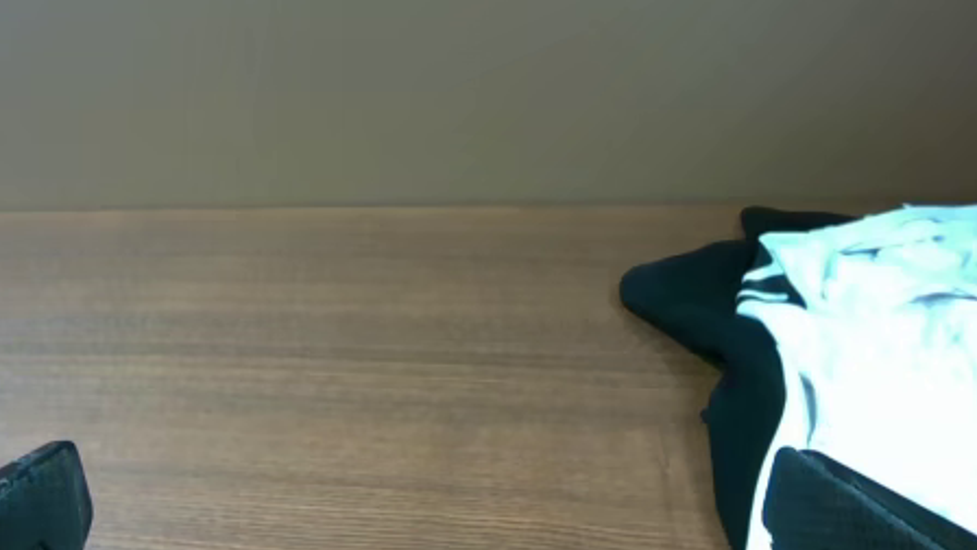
- How far across, left or right, is the T-shirt near column 941, row 365 from the jaws? Roughly is fine.
- 25 centimetres to the right.
- What is the forward (approach-axis) distance from the jaw tips to the T-shirt near column 941, row 365? Roughly is fine.
- 22 centimetres.
